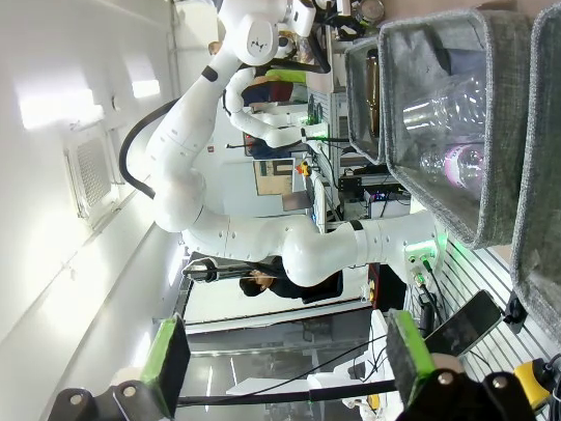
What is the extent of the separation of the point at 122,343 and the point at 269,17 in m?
2.95

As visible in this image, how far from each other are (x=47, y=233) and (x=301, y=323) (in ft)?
7.69

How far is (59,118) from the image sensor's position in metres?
2.26

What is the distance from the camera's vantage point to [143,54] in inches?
154.43

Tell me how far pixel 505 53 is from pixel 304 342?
136.12 inches

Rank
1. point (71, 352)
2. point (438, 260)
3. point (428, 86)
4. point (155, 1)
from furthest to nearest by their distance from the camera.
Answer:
1. point (155, 1)
2. point (71, 352)
3. point (438, 260)
4. point (428, 86)

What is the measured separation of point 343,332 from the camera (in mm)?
3399

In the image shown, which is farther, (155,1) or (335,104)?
(155,1)

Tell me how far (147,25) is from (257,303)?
3.50 meters

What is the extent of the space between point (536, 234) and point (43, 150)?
2533 millimetres

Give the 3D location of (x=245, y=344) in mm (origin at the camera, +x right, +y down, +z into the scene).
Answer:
(-337, 1285, 3427)

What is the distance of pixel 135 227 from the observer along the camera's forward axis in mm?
3430

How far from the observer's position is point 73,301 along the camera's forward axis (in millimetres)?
2232

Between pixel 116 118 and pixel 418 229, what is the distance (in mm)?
3078

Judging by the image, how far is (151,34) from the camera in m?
4.17

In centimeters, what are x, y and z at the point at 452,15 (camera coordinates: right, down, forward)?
(15.8, -18.1, 28.8)

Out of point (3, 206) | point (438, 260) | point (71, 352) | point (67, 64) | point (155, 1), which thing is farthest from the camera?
point (155, 1)

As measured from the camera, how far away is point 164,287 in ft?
13.13

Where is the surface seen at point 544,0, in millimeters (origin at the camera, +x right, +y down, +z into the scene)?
(257, -207, 258)

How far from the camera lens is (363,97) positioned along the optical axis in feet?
2.76

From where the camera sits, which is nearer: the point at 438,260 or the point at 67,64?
the point at 438,260

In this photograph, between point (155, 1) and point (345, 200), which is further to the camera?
point (155, 1)

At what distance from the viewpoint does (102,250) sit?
8.993ft
